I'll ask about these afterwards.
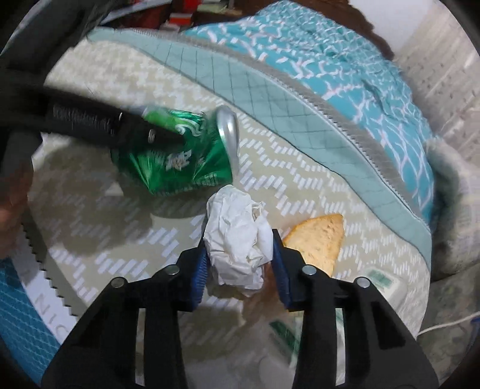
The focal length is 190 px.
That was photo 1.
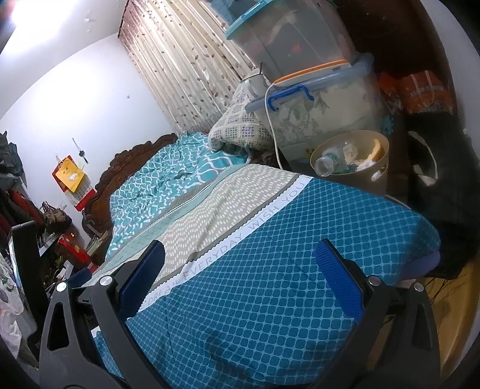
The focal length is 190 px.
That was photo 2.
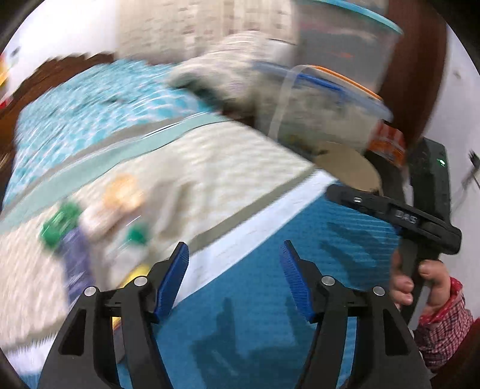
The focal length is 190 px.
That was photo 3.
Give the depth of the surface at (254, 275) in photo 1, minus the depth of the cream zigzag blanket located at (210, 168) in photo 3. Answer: -0.247 m
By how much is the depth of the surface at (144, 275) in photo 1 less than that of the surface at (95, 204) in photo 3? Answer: 0.118 m
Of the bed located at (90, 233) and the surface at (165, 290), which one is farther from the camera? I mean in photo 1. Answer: the bed located at (90, 233)
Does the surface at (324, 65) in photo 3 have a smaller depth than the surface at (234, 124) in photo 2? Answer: yes
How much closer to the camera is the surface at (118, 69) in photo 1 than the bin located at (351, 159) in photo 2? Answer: 0.230 m
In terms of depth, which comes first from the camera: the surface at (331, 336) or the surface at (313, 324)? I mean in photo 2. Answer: the surface at (331, 336)
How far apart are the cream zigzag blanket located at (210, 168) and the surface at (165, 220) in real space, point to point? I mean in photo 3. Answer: 0.137 m
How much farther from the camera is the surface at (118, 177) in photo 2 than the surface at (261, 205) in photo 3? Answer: 1.725 m
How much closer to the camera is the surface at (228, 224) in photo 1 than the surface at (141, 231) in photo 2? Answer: 0.567 m
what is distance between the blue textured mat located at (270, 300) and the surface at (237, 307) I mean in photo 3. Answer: 0.040 m
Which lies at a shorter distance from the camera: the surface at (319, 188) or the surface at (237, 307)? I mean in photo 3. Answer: the surface at (237, 307)
